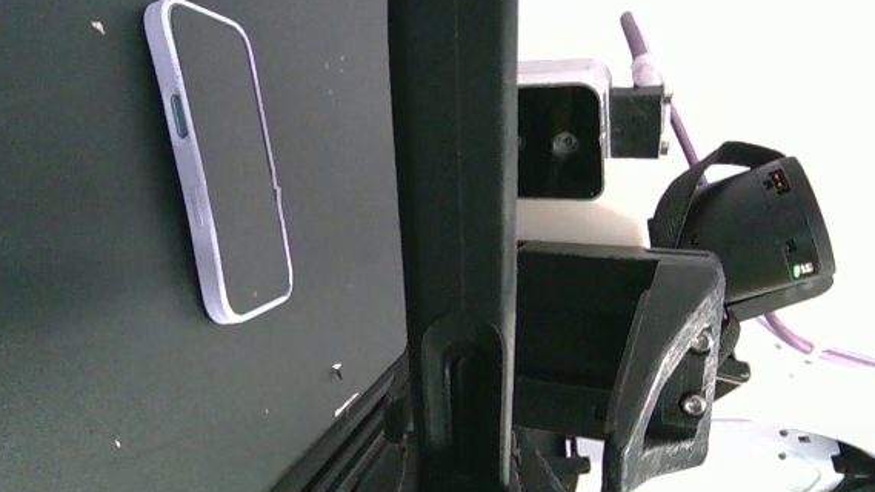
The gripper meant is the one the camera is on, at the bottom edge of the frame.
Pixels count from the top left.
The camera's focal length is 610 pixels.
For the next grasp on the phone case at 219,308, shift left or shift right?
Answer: Left.
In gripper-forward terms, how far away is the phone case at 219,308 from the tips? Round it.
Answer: 7 inches.
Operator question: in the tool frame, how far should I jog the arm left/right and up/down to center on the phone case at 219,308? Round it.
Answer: Left: 4 inches, down: 3 inches.
